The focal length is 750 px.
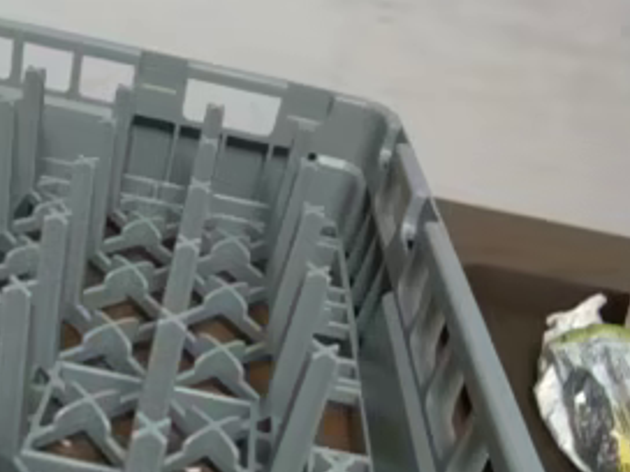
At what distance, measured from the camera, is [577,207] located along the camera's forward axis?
67.1 cm

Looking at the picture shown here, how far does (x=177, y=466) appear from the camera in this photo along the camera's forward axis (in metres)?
0.297

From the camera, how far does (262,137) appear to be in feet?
1.632

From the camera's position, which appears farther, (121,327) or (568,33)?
(568,33)

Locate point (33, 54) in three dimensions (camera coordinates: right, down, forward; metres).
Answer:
(-0.201, -0.131, 0.516)

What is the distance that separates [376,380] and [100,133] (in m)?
0.247

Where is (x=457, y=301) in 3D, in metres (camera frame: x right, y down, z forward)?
(0.053, 0.025, 0.302)

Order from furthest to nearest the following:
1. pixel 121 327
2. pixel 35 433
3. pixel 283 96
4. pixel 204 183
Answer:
pixel 283 96 → pixel 204 183 → pixel 121 327 → pixel 35 433

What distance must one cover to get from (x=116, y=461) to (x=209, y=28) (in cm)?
37.8

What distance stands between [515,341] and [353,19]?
0.267 meters

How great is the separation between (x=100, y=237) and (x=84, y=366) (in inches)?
4.26

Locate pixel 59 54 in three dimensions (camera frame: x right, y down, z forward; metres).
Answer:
(-0.187, -0.134, 0.531)

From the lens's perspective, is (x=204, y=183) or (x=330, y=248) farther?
(x=330, y=248)

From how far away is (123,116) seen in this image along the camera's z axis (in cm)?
45.9

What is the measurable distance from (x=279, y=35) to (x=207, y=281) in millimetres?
249

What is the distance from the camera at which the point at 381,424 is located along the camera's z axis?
13.20 inches

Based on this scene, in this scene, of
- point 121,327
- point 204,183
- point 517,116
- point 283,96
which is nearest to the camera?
point 121,327

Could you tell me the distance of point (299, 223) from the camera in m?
0.452

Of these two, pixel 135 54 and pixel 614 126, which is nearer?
pixel 135 54

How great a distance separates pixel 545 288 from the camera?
1.761 feet

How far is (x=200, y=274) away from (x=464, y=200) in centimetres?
30.2

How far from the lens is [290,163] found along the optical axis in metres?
0.497

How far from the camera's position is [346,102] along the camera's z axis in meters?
0.489
